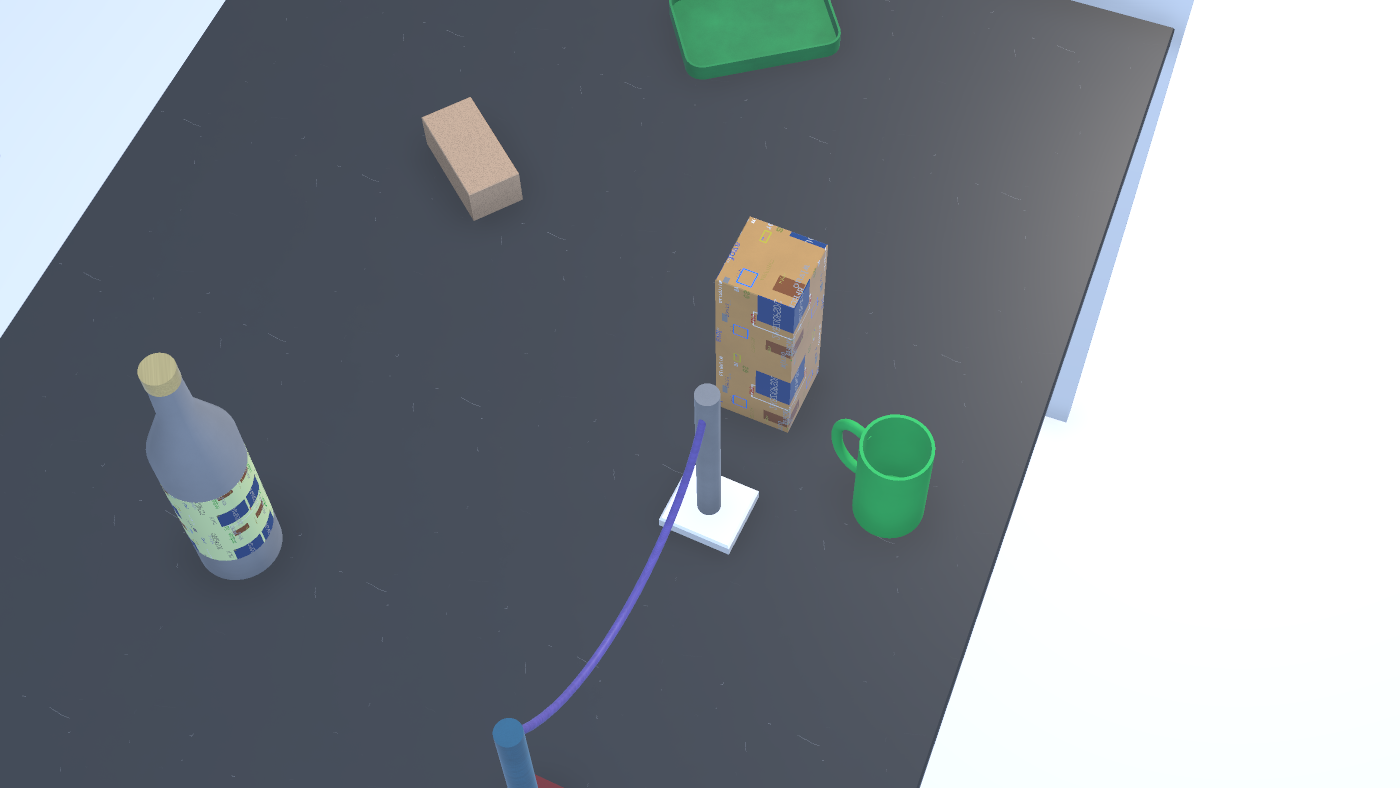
What is the distance between the camera and the point at (808,343)?

1.75 m

Need the closer of the point at (1210,75) and the mug located at (892,457) to the camera.

the mug located at (892,457)

How far is the box located at (769,322) from where the picture was taken?

1.67 m

What's the camera depth reading for the bottle located at (208,476)?

1.59 m

Camera distance of the point at (1160,528)?

2.69 m

Looking at this photo, what's the depth of the point at (1321,108)?

3.06 m

Please determine whether the point at (1090,159) is closer to the camera than the point at (782,265). Return a boolean.

false

